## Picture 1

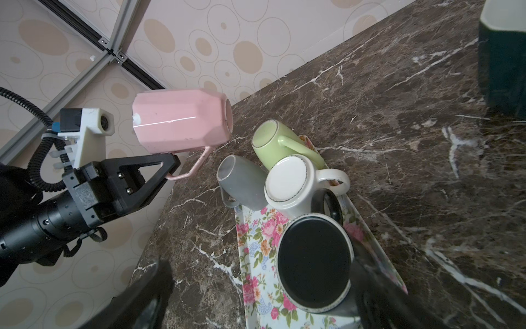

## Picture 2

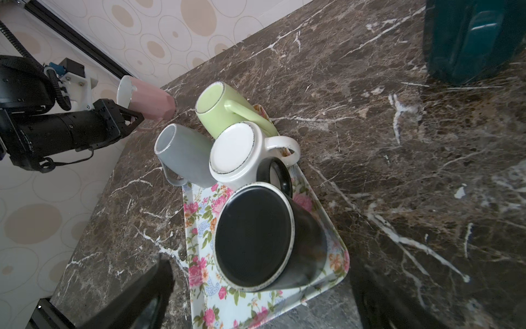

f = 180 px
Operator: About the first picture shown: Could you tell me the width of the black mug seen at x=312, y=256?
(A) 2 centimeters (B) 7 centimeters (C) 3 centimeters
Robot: B
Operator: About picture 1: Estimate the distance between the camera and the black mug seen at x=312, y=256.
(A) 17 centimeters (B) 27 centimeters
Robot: A
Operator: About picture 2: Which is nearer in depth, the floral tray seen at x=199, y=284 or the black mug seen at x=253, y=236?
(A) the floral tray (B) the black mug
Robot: B
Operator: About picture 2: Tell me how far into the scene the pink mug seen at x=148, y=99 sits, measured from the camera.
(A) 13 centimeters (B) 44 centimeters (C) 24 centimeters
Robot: B
